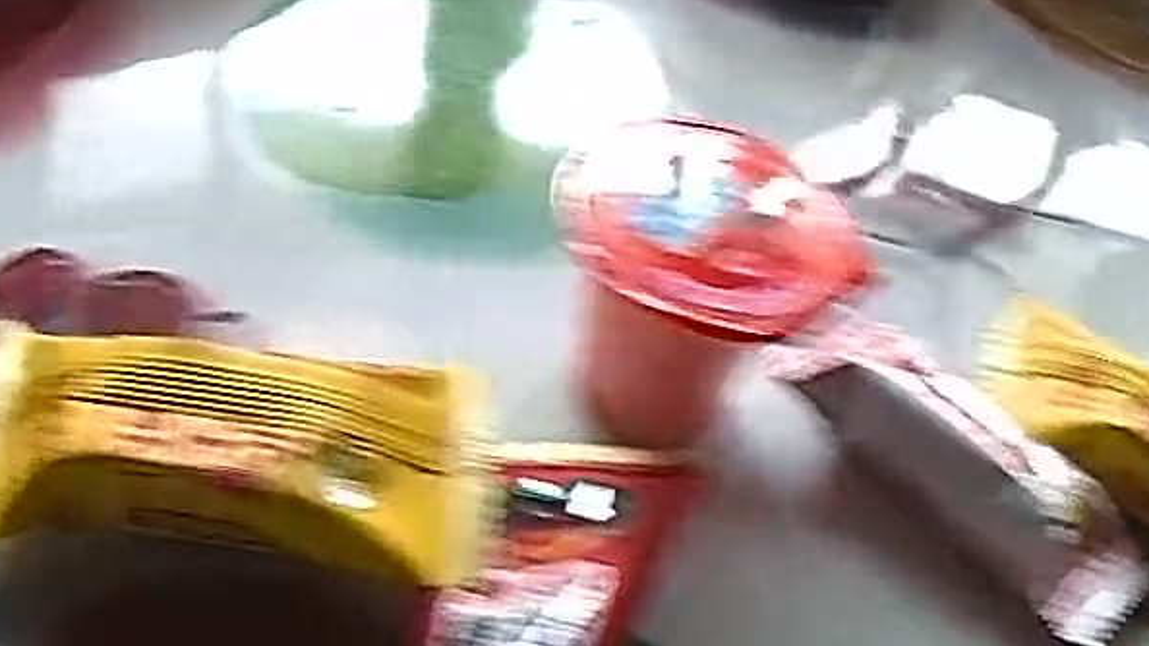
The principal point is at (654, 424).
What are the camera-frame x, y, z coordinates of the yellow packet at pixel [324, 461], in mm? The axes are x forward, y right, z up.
(163, -46, -4)

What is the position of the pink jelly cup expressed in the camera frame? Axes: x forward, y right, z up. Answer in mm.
(174, 9, 26)

